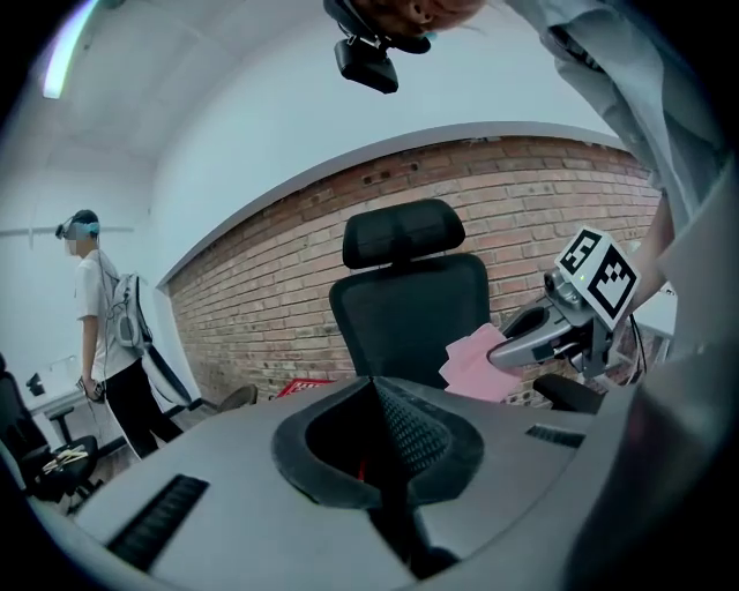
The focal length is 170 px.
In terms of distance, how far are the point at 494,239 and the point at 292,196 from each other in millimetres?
863

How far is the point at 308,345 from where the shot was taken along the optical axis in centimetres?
79.4

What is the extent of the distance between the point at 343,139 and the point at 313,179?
0.660 ft

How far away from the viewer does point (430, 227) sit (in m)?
0.466

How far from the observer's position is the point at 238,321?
91.7cm

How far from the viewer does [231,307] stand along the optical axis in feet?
3.011

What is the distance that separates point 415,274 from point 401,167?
0.424 m

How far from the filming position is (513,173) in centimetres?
47.5

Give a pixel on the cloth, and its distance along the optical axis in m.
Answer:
(476, 364), 0.183 m

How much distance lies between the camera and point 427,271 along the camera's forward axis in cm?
53.7

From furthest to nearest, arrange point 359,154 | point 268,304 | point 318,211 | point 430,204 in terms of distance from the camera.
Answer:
point 268,304 > point 318,211 > point 359,154 > point 430,204

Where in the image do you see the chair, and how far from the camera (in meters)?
[416, 305], 0.522 meters

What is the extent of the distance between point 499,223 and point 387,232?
1.420 ft

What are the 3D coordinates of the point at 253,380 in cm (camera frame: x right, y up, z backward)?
(-77.6, -60.7, -97.1)

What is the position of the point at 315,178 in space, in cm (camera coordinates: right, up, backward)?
(-21.4, 46.1, -62.0)

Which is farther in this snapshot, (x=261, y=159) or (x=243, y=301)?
(x=243, y=301)

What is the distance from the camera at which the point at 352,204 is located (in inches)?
25.59

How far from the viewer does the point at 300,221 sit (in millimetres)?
715
